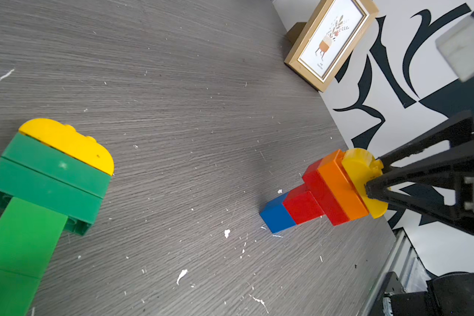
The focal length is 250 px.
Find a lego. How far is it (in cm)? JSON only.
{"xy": [302, 206], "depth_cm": 28.4}
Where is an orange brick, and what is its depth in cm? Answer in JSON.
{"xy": [332, 171], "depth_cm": 24.8}
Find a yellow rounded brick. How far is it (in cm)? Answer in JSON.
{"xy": [57, 134], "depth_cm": 17.4}
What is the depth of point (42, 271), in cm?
14.1
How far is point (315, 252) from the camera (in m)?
0.375
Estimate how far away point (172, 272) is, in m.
0.224
